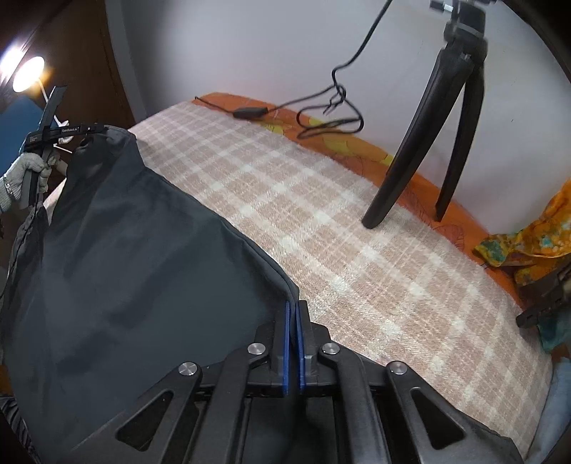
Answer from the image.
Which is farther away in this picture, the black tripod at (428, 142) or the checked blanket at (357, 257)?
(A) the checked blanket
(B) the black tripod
(A)

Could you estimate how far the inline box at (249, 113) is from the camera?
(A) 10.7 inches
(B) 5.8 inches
(A)

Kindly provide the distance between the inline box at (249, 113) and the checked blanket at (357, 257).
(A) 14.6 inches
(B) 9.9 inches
(B)

